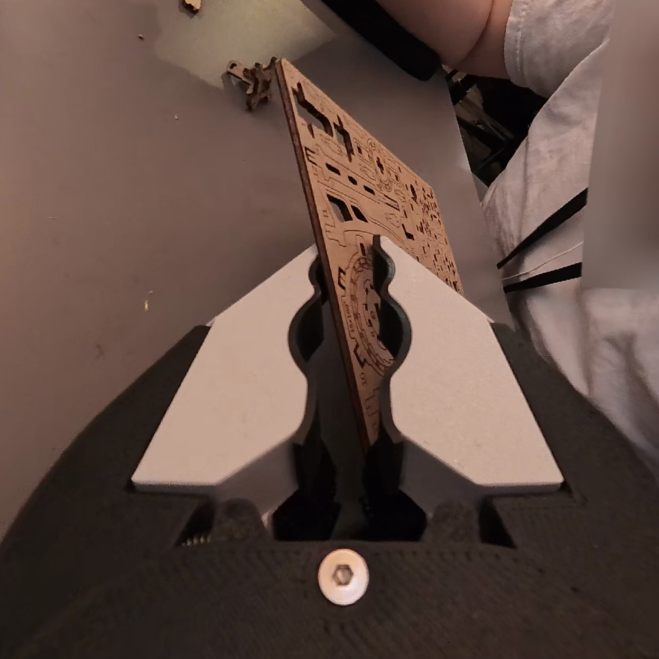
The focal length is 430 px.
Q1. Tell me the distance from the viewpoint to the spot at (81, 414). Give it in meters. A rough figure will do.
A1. 0.14

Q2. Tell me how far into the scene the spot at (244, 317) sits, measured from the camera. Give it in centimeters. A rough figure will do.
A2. 10

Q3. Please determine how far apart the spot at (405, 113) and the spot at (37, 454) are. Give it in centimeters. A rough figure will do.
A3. 34

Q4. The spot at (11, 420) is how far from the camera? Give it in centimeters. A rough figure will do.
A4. 13

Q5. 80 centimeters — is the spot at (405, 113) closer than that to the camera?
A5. Yes

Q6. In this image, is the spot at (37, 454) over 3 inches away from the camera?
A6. Yes

